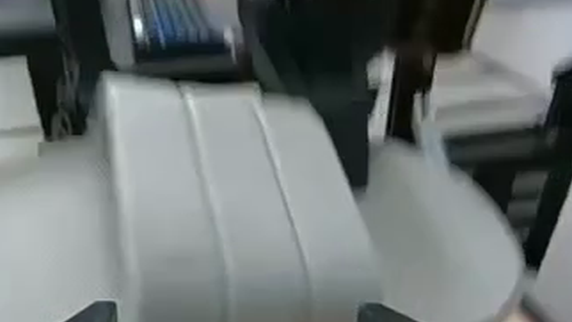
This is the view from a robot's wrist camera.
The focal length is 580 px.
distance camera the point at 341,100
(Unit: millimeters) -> 233 mm
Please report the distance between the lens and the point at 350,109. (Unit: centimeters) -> 23.2 cm
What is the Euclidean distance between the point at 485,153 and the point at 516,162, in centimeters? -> 3.9 cm
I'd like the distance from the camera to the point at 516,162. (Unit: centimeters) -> 77.6 cm
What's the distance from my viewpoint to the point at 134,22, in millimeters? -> 1039 mm
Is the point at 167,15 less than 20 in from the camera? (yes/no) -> no
